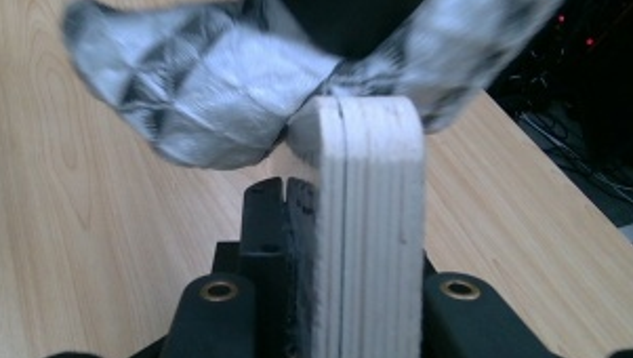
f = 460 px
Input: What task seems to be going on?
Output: The gripper seems to be handling a silver quilted item, perhaps an oven mitt, over a table.
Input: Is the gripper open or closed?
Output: The gripper's jaws look closed or nearly closed.
Input: What's farther from the viewpoint: the point at x=419, y=9 or the spot at pixel x=366, y=247?
Output: Probably the point at x=419, y=9.
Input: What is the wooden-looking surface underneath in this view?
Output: The black gripper and the silver quilted item
Input: Of the two, the point at x=343, y=356 and the point at x=478, y=171, which is closest to the camera?
Output: Going with the point at x=343, y=356.
Input: How long would a straight line from the spot at pixel x=366, y=247 to the point at x=453, y=340 be? A rough figure will do.
Output: That's roughly 2 centimeters.
Input: How far from the camera would you say the point at x=453, y=340 is? A rough figure will do.
Output: About 6 centimeters from the camera.
